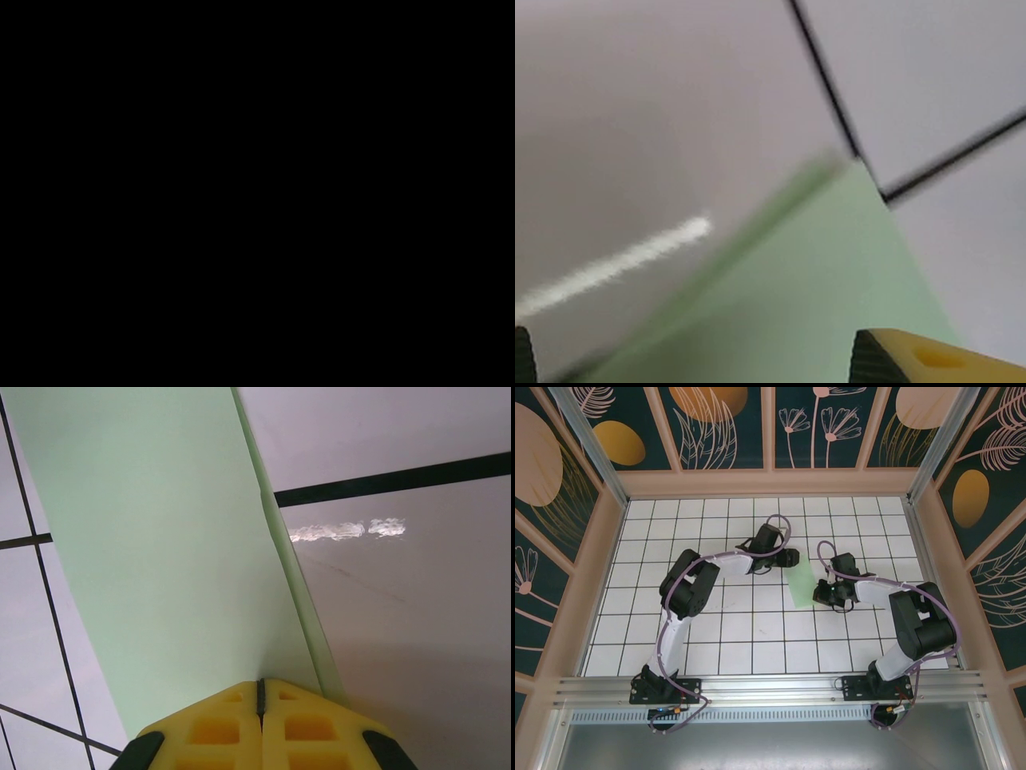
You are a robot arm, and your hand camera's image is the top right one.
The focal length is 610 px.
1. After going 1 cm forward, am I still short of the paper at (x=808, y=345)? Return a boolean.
True
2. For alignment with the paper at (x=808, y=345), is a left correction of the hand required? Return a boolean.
False
